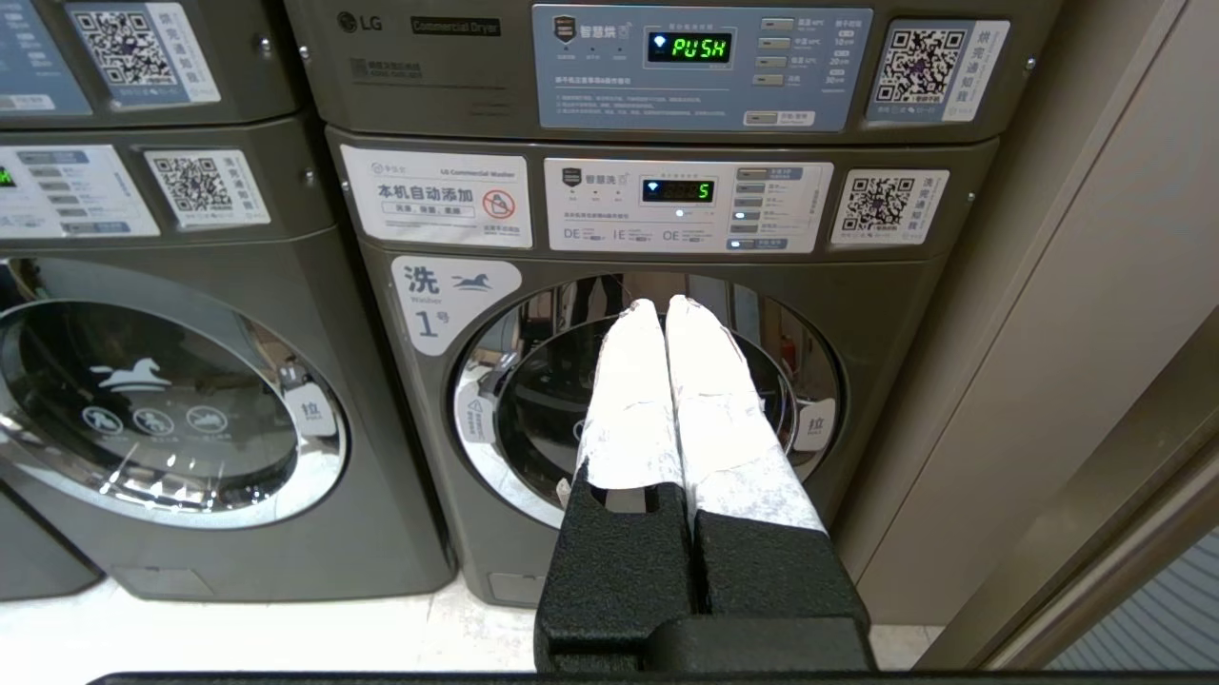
Okay, the display reading PUSH located at (x=670, y=46) versus the QR sticker located at (x=890, y=196): which one's closer to the camera? The display reading PUSH.
Could you tell me the width of the QR sticker located at (x=890, y=196) in centimetres? Approximately 10 centimeters.
